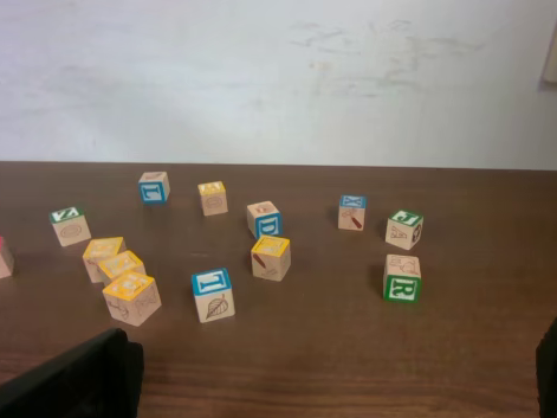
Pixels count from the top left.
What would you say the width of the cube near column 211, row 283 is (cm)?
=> 2.9 centimetres.
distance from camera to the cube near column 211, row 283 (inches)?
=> 12.7 inches.
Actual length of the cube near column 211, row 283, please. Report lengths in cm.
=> 4.2 centimetres.
